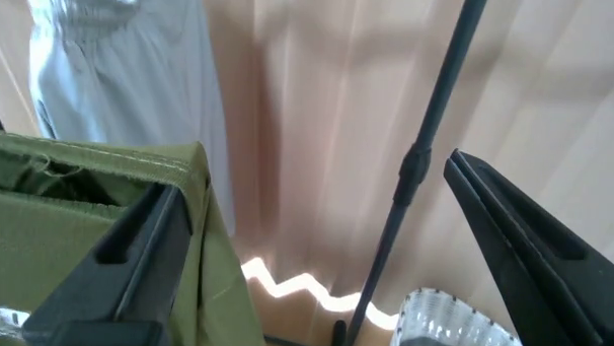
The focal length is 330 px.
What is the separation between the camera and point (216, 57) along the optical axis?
23.45 inches

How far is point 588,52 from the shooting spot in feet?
1.747

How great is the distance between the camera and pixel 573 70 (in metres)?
0.554

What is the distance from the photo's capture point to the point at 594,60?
0.540 meters

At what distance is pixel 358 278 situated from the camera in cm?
104.7

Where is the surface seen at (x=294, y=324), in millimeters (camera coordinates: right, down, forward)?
(-40, 479, 1042)

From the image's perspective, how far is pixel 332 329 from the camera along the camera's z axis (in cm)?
103.5

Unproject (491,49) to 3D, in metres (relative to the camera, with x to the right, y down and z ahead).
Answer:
(0.304, -0.203, 0.542)

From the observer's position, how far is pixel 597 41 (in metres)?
0.521

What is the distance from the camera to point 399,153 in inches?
27.48

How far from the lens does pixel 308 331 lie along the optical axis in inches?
40.51
